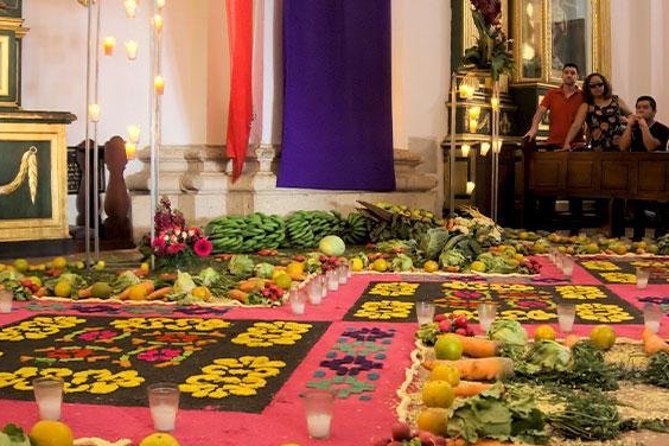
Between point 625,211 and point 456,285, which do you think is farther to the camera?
point 625,211

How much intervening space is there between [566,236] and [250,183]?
3367 millimetres

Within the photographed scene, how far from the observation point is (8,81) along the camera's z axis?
24.5 feet

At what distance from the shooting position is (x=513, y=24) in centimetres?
1195

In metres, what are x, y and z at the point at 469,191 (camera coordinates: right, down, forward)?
(1.40, -0.33, 10.01)

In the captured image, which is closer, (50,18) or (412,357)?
(412,357)

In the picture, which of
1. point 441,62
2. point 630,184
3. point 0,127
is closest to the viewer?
point 0,127

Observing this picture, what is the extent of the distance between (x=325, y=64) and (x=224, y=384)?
247 inches

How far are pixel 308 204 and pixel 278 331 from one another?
16.3 ft

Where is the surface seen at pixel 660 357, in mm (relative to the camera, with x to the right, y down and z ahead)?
(1238, 512, 3594)

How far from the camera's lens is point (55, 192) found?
24.4ft

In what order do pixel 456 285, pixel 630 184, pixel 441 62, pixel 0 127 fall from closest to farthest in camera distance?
pixel 456 285 < pixel 0 127 < pixel 630 184 < pixel 441 62

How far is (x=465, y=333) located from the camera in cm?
413

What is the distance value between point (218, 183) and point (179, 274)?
3.60m

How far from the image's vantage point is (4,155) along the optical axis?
7223 millimetres

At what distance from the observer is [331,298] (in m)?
5.49

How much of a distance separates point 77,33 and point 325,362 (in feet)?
17.7

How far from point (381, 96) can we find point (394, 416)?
691 centimetres

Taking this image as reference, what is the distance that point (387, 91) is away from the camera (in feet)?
32.0

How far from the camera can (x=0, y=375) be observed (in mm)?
3629

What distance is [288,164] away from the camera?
30.2ft

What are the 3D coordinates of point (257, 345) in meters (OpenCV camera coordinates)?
(-0.32, 0.52, 4.15)

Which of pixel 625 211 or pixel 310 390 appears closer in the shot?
pixel 310 390
